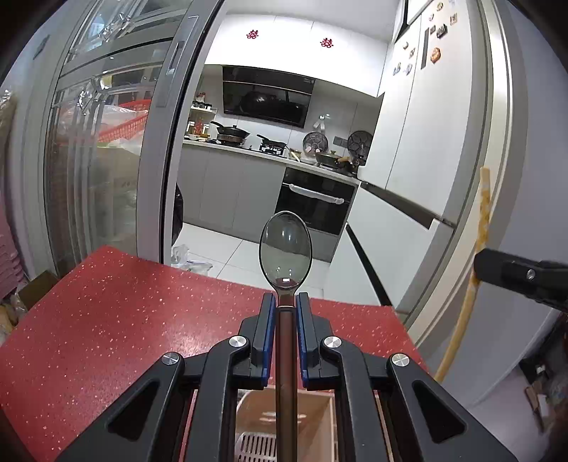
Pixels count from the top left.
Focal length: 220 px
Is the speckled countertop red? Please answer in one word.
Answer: Yes
What depth does the camera see the spoon near 285,249 at?
Answer: It's roughly 0.134 meters from the lens.
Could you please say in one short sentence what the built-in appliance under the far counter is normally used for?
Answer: It is normally used for baking or roasting food.
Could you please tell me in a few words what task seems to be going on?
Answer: Moving a spoon with a gripper
How far back from the lens is the spot near 316,426?
Answer: It's roughly 0.142 meters from the lens.
